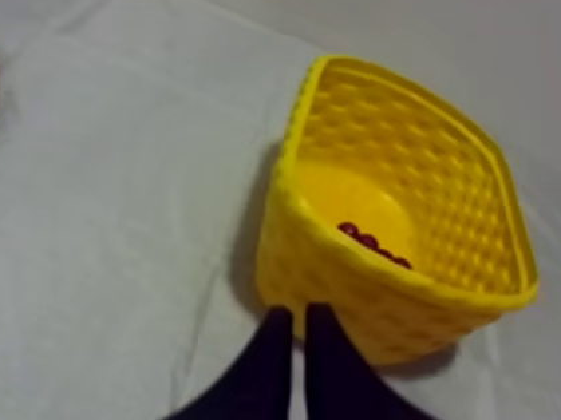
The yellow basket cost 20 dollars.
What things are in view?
Yellow basket, dark red round objects, white surface, dark gripper fingers

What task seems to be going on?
Possibly putting items into or taking them out of a container

camera to the point at pixel (319, 264) distance pls
Reply in plain English.
About 268 mm from the camera.

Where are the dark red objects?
The dark red objects are in the yellow basket.

how far the point at pixel (319, 264) from the point at (281, 161)
Reply in plain English.
Estimated: 59 mm.

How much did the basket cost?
20 dollars

